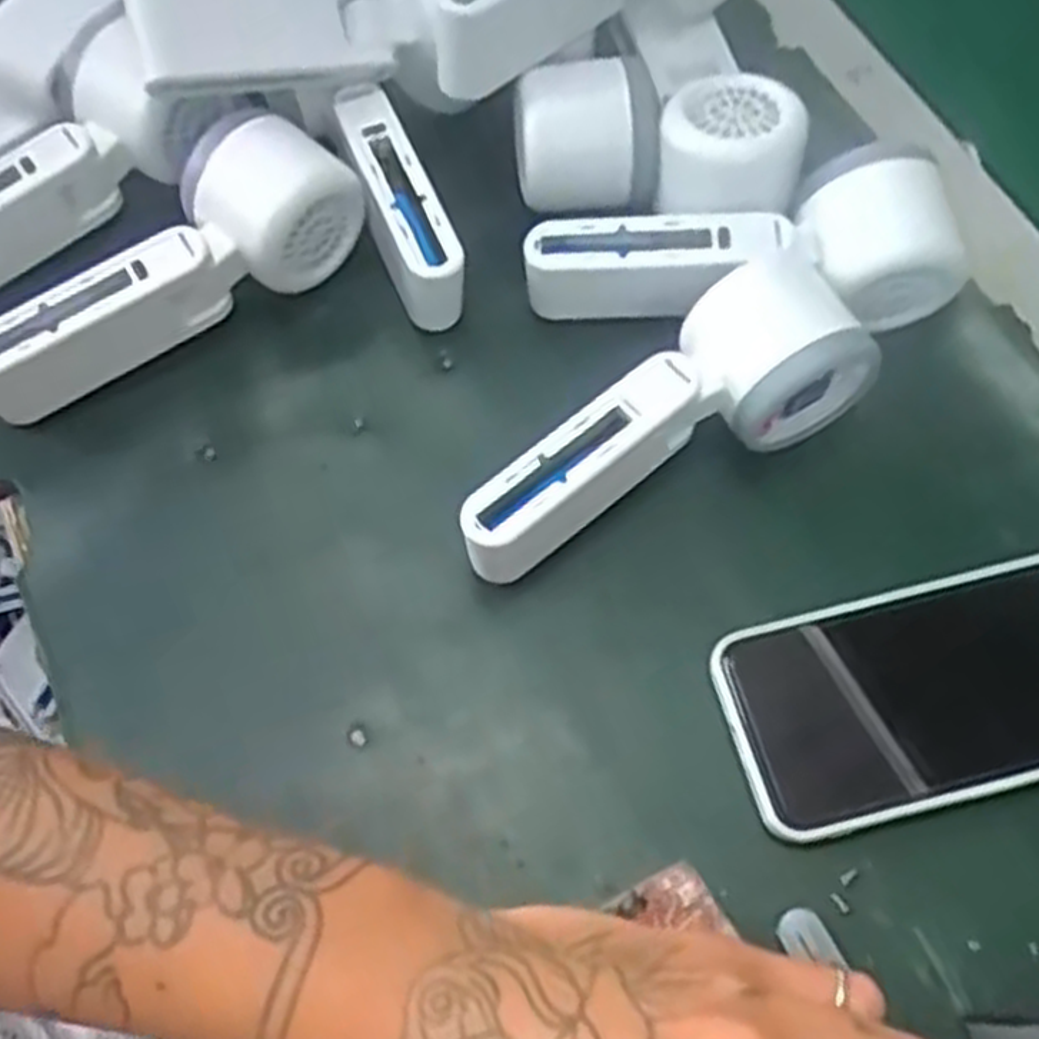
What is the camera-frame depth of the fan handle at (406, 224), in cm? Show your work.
Opposite edges: (349, 88), (455, 325)
Actual span across the view ~ 10.6 cm
Apparent span = sqrt((455 - 349)**2 + (325 - 88)**2) = 260 px
Focal length ~ 1070 px
Depth = focal length * actual span / apparent span = 1070 * 10.6 / 260 = 43.6 cm
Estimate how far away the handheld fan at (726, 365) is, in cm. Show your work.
Opposite edges: (470, 563), (844, 304)
Actual span across the view ~ 16.4 cm
Apparent span = sqrt((844 - 470)**2 + (563 - 304)**2) = 455 px
Depth = focal length * actual span / apparent span = 1070 * 16.4 / 455 = 38.6 cm
